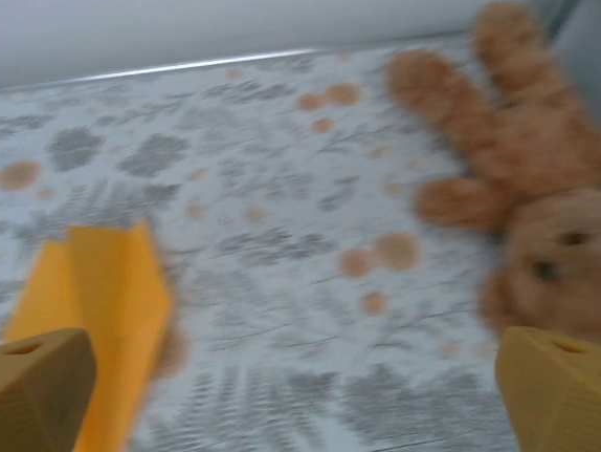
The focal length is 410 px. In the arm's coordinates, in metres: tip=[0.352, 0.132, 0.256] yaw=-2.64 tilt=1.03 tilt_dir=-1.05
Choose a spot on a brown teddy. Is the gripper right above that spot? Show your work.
Brown teddy: at (541, 166)
Going straight down, the gripper lands at: (309, 429)
Offset right in the picture ≈ 0.194 m
Offset up in the picture ≈ 0.181 m
Picture right, in the arm's axes = (cos(yaw), sin(yaw)) = (cos(-2.64), sin(-2.64)) = (-0.877, -0.481)
Picture up, in the arm's axes = (-sin(yaw), cos(yaw)) = (0.481, -0.877)
Move = offset right * picture right + offset up * picture up = 0.194 * (-0.877, -0.481) + 0.181 * (0.481, -0.877) = (-0.083, -0.252) m
New position = tip + move = (0.352, 0.132) + (-0.083, -0.252) = (0.269, -0.120) m
Distance to move = sqrt((-0.083)^2 + (-0.252)^2) = 0.265 m
Lined up (within 0.02 m)? 0.265 >= 0.02, so no
